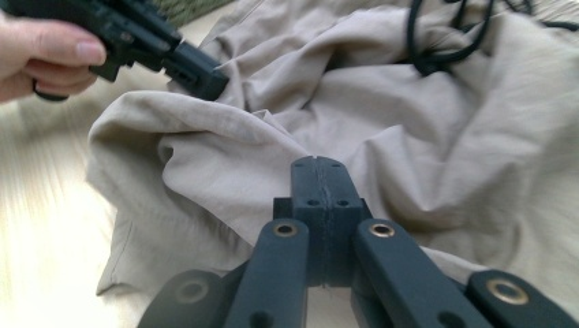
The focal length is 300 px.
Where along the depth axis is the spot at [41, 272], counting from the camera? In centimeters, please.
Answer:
17.7 centimeters
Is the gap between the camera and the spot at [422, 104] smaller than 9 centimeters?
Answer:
No
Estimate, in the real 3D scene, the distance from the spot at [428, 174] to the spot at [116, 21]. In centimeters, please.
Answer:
19.9 centimeters
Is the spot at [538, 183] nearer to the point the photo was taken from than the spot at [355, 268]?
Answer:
No
